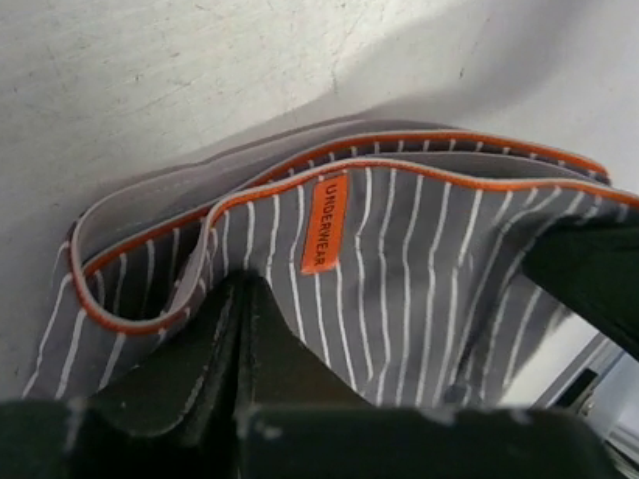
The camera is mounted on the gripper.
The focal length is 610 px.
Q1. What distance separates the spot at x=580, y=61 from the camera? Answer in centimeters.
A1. 24.9 cm.

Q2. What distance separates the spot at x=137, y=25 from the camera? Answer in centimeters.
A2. 10.6 cm.

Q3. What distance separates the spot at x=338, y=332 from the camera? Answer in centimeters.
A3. 17.5 cm.

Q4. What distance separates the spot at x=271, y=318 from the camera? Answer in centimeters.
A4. 11.4 cm.

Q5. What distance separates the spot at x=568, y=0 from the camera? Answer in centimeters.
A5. 22.0 cm.

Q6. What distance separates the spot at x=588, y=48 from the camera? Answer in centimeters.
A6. 25.0 cm.

